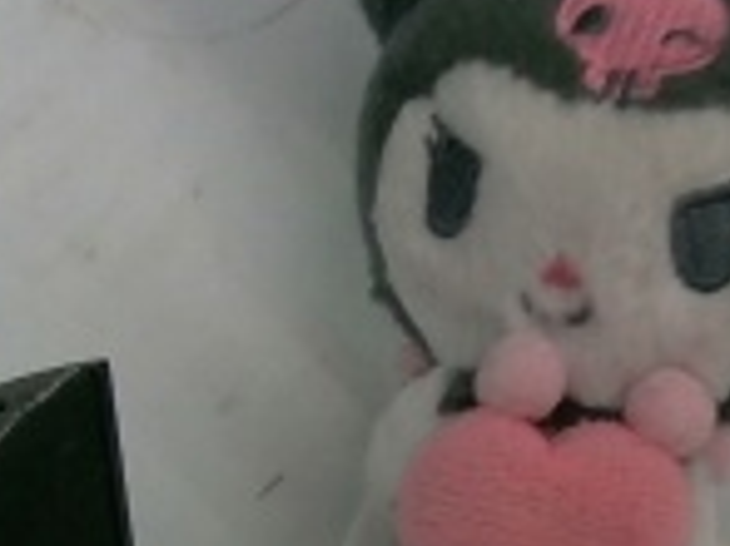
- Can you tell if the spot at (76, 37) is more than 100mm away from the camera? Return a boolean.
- True
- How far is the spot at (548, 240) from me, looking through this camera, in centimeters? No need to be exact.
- 11cm
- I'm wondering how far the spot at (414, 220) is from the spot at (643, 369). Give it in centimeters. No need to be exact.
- 3cm
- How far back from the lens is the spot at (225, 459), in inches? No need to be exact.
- 7in
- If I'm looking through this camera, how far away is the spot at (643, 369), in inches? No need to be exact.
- 4in
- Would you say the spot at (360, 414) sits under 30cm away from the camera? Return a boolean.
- True
